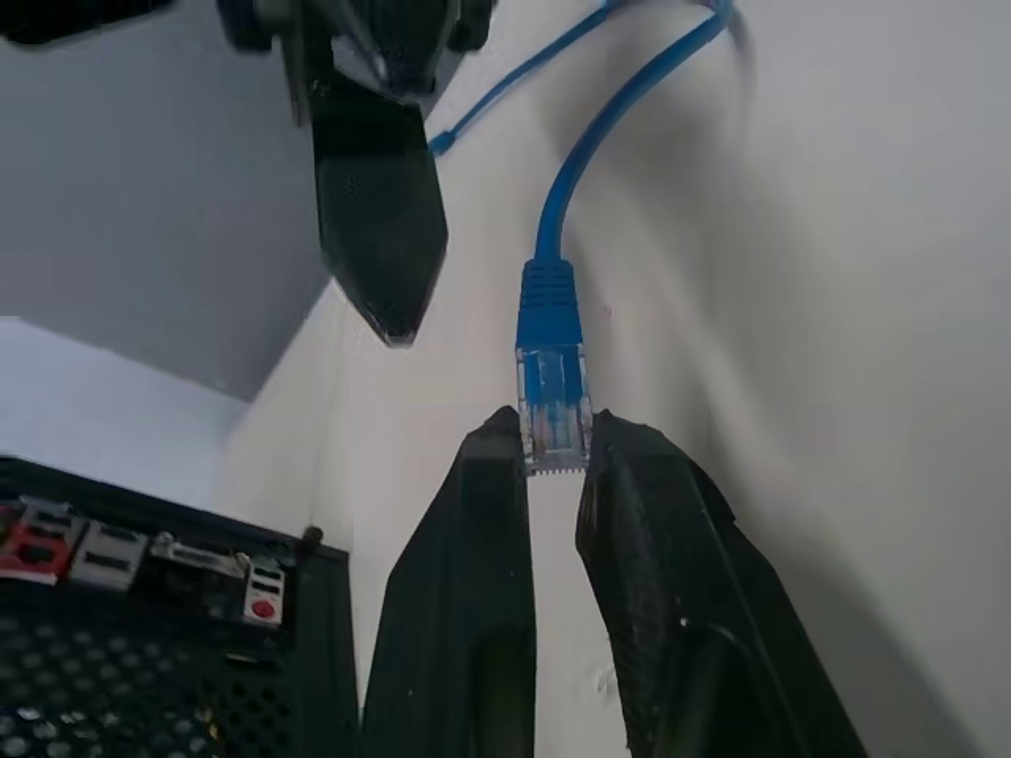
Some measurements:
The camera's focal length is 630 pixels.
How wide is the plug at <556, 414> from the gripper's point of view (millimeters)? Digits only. 10
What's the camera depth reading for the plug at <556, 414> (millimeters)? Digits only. 91
